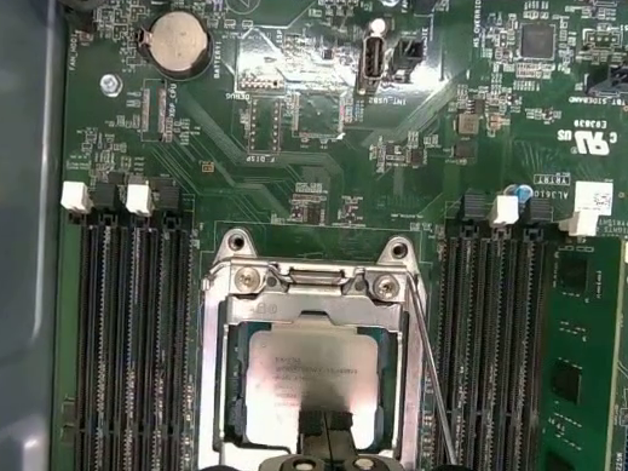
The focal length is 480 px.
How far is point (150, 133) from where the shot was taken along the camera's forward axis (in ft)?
0.541

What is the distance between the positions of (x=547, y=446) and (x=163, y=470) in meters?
0.129

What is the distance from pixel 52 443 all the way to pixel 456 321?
14.7 cm

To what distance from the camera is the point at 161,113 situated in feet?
0.541

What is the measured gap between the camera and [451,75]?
16.7 centimetres

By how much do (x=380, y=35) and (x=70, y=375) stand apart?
6.07 inches

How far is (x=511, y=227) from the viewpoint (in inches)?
6.27

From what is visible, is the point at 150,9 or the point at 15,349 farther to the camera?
the point at 150,9

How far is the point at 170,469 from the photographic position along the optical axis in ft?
0.535

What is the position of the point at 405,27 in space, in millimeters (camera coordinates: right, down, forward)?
(32, -72, 167)

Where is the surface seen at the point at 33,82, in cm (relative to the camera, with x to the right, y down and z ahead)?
(-8.9, -4.9, 15.0)

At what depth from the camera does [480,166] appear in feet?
0.549

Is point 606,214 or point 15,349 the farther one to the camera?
point 606,214

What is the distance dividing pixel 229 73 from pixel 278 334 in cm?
9.1

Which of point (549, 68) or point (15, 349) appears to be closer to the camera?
point (15, 349)

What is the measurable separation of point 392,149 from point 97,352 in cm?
12.4

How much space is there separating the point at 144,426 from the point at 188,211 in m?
0.076

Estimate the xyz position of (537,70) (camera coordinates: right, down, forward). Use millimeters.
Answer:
(77, -57, 168)

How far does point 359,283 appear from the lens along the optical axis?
6.33 inches

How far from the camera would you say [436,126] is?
167mm

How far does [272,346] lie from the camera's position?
6.20 inches
